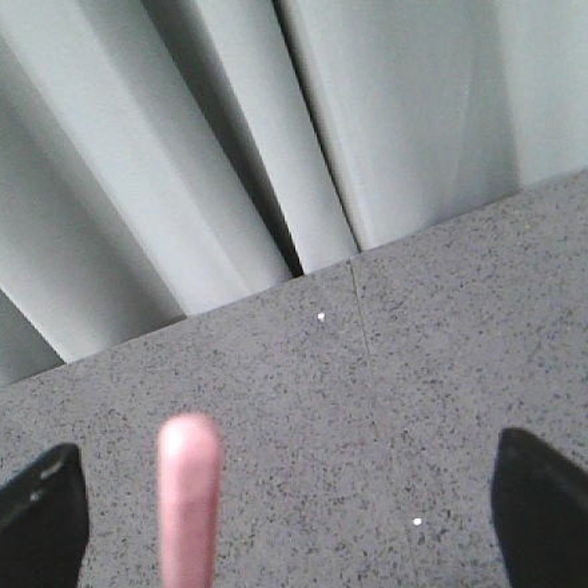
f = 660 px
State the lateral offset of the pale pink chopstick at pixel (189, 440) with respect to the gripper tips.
left 1.4 cm

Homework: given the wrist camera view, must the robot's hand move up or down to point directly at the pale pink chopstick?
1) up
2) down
1) up

